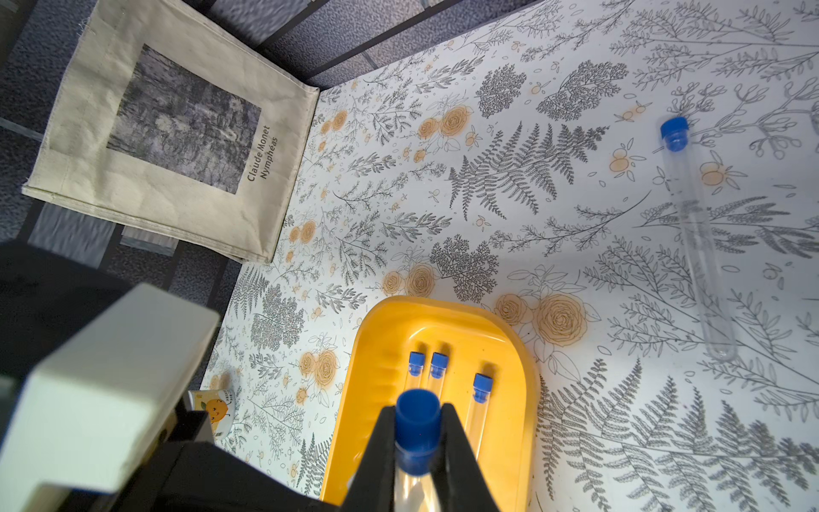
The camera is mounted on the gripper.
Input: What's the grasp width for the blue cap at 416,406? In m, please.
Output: 0.013
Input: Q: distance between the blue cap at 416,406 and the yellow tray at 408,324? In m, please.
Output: 0.207
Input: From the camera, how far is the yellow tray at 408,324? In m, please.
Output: 0.291
